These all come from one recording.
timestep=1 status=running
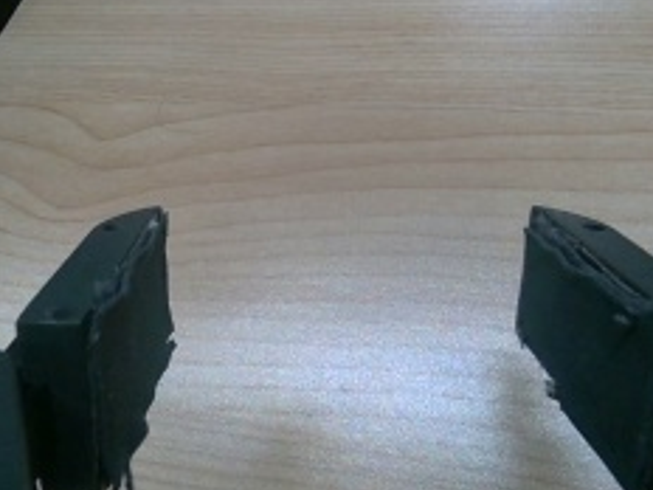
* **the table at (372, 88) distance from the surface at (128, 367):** 120 millimetres
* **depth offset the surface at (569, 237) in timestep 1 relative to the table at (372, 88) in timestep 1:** -87 millimetres
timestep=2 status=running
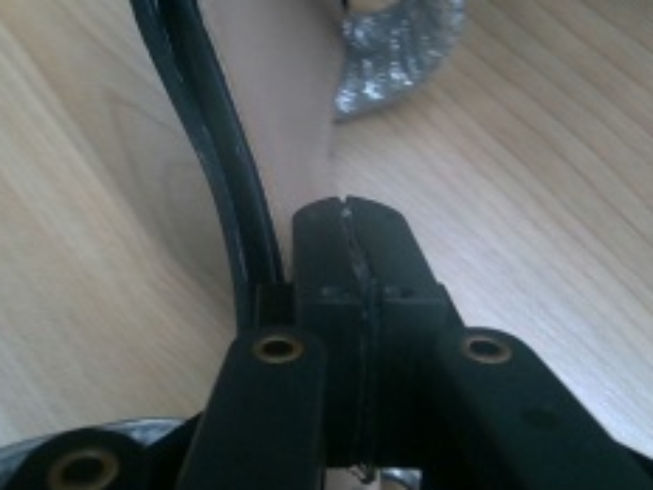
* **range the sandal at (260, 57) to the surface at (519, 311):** 98 millimetres
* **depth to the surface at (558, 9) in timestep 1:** 176 millimetres
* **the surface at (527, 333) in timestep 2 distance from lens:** 169 millimetres
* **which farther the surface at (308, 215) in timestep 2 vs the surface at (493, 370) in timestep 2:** the surface at (308, 215) in timestep 2
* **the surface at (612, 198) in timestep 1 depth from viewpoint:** 147 millimetres
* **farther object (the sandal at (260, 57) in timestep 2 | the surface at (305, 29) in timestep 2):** the surface at (305, 29) in timestep 2
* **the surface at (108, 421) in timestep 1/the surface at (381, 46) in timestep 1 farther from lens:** the surface at (381, 46) in timestep 1
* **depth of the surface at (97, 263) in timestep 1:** 82 millimetres
